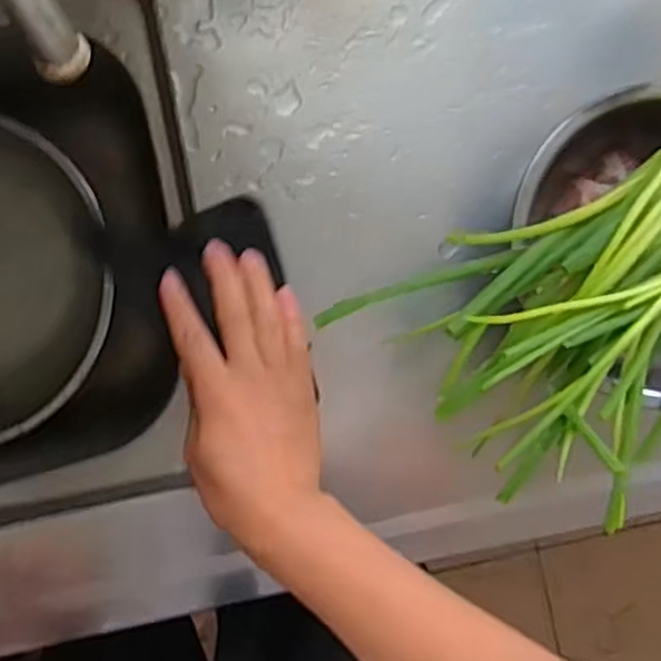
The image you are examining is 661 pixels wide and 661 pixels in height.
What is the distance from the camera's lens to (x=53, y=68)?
27.3cm

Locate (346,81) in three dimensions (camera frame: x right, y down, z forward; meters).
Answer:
(0.010, -0.162, 0.496)

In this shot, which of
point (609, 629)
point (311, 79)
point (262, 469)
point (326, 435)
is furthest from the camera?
point (609, 629)

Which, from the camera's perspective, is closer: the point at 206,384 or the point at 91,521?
the point at 206,384

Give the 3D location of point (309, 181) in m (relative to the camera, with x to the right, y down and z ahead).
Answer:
(-0.014, -0.097, 0.497)

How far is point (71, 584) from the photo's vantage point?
563mm

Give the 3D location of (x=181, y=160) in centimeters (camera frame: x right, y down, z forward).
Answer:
(-9.8, -11.1, 49.8)

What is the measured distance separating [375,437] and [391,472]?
0.025 m

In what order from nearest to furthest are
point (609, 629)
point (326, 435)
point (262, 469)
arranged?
point (262, 469)
point (326, 435)
point (609, 629)

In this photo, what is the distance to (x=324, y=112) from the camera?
19.56 inches

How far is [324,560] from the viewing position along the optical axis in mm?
413

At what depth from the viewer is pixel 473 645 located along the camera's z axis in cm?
36.8

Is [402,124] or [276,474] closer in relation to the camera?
[276,474]

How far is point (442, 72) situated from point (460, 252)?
11.7cm

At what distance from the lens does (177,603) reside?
588 mm

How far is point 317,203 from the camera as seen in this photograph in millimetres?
500

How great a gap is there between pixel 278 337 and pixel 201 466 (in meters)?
0.088

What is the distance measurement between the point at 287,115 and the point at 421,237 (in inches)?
4.63

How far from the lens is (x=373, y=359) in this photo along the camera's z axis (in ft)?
1.827

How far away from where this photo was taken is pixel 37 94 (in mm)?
628

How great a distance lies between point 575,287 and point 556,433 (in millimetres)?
83

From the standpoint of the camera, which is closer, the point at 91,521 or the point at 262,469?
the point at 262,469

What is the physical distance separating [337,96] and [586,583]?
1.105 m
